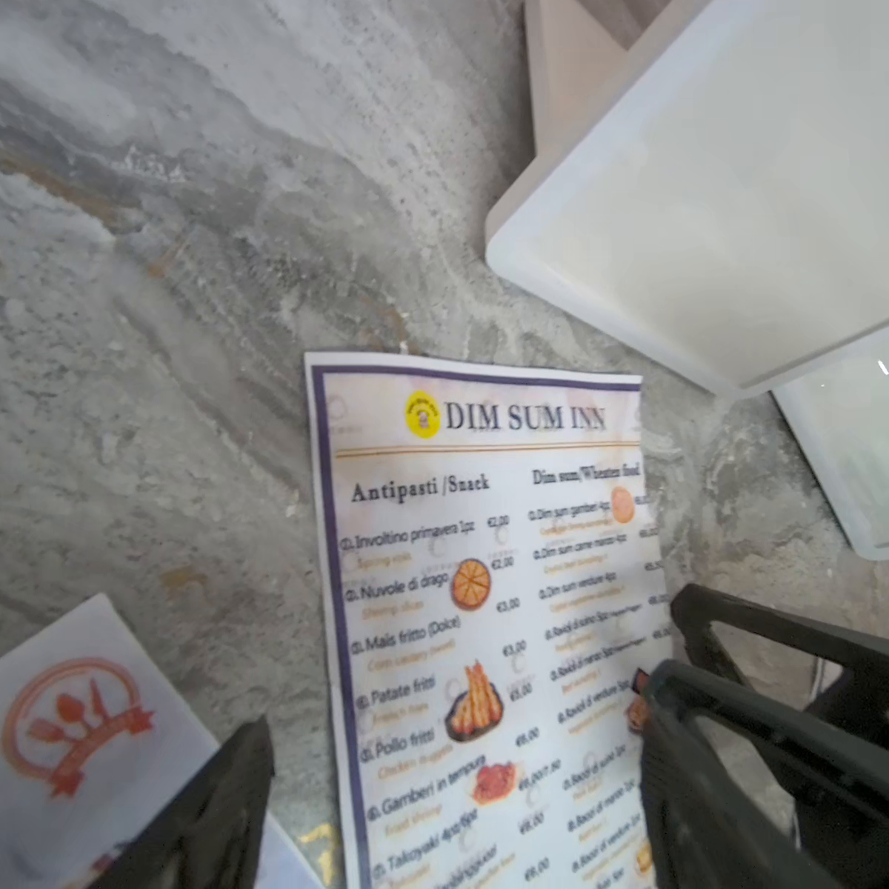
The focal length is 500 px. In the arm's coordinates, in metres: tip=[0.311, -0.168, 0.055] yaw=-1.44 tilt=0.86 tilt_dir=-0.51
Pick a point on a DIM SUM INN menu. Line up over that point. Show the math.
DIM SUM INN menu: pixel (500, 621)
Going straight down, the gripper lands at: (364, 690)
Gap right in the image: about 0.045 m
Gap up in the image: about 0.013 m
Image right, in the arm's axes = (cos(yaw), sin(yaw)) = (cos(-1.44), sin(-1.44)) = (0.130, -0.991)
Image up, in the arm's axes = (-sin(yaw), cos(yaw)) = (0.991, 0.130)
Move = gap right * image right + gap up * image up = 0.045 * (0.130, -0.991) + 0.013 * (0.991, 0.130) = (0.019, -0.043) m
Target = tip + move = (0.311, -0.168) + (0.019, -0.043) = (0.330, -0.211) m
Distance to move = sqrt(0.019^2 + (-0.043)^2) = 0.047 m
Lined up before moving (within 0.02 m)? 0.047 >= 0.02, so no
